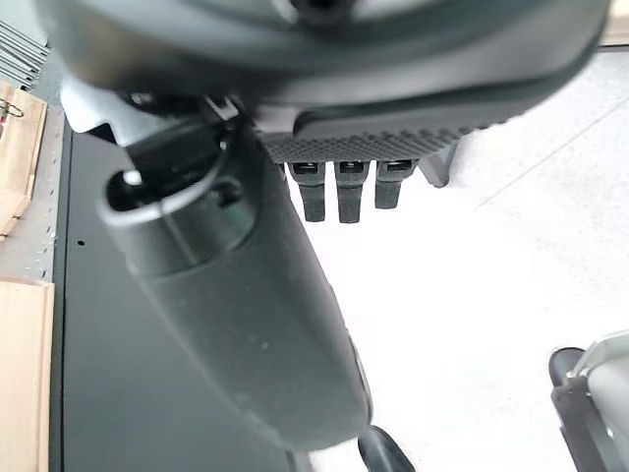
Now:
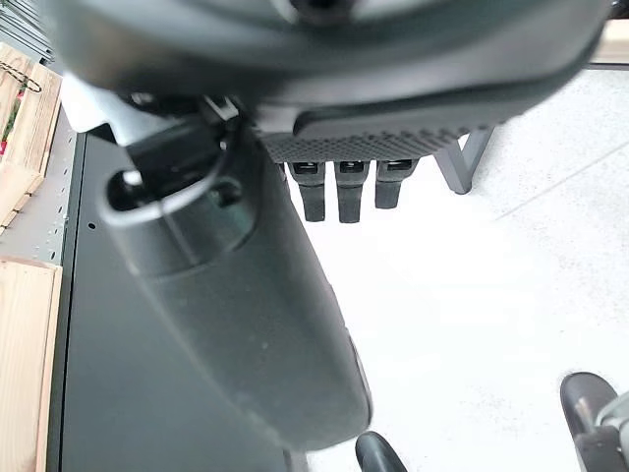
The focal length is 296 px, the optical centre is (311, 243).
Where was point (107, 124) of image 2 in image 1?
on the gripper
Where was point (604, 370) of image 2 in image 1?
[589, 343]
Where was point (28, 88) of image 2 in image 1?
[9, 113]
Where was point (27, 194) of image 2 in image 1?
[14, 217]
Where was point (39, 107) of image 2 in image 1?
[22, 132]
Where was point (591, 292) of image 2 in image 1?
[569, 270]
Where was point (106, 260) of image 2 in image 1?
[97, 275]
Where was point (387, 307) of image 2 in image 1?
[378, 301]
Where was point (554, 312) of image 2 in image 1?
[537, 292]
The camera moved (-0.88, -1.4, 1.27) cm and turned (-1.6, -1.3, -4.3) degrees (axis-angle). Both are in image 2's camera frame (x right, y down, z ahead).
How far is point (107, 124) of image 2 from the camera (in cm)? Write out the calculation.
Match in image 1: it moves with the camera, so can't triangulate
Estimated depth ~ 5.1 cm
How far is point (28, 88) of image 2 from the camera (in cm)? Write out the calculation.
Match in image 1: (9, 113)
Lens distortion: small
With the camera's turn undone = (9, 113) rotated by (1.6, 1.3, 4.3) degrees = (29, 84)
Parallax in y = 84 - 88 = -4 px, too small to triangulate
Estimated depth ~ 63.6 cm
